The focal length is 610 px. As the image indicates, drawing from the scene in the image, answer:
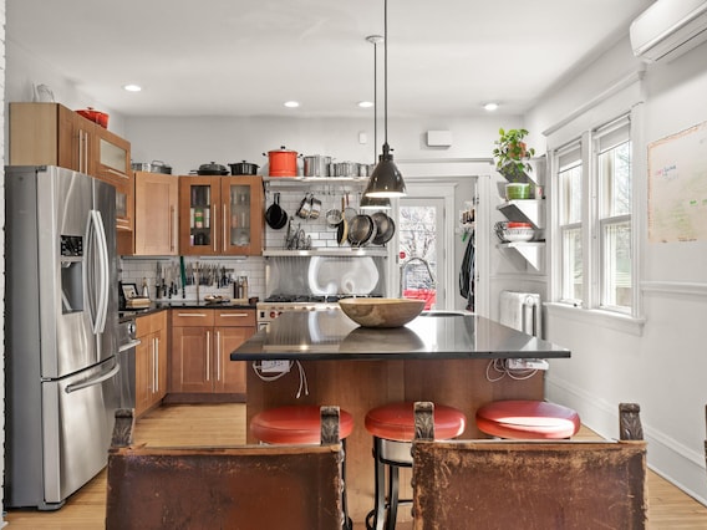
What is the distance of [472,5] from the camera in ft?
11.4

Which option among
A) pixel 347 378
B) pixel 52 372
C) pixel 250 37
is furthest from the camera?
pixel 250 37

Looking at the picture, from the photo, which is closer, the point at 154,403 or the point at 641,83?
the point at 641,83

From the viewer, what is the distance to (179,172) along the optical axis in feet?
19.8

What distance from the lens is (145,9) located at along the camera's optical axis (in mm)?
3526

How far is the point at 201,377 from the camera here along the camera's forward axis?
5.51 meters

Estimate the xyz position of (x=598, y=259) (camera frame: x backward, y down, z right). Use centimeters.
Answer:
(-437, -4, 175)

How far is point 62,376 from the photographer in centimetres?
324

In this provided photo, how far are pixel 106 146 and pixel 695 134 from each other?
3.87 meters

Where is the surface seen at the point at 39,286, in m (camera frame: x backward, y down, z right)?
(-3.17, 0.11, -1.62)

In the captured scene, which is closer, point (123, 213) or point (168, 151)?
point (123, 213)

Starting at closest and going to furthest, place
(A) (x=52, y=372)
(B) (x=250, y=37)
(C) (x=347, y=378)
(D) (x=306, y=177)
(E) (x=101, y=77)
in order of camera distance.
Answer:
1. (C) (x=347, y=378)
2. (A) (x=52, y=372)
3. (B) (x=250, y=37)
4. (E) (x=101, y=77)
5. (D) (x=306, y=177)

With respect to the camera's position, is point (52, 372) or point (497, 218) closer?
point (52, 372)

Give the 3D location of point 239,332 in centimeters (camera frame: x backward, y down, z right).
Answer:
(-554, 61, -103)

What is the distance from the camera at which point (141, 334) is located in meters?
4.83

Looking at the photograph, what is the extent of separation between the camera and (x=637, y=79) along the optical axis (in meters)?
3.72

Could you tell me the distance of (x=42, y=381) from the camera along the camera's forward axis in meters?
3.19

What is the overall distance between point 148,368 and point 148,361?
0.21 ft

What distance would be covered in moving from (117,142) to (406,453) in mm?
3528

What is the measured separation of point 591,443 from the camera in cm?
104

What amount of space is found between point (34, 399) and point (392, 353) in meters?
2.07

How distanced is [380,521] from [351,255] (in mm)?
3740

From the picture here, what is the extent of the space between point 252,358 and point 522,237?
12.2 ft
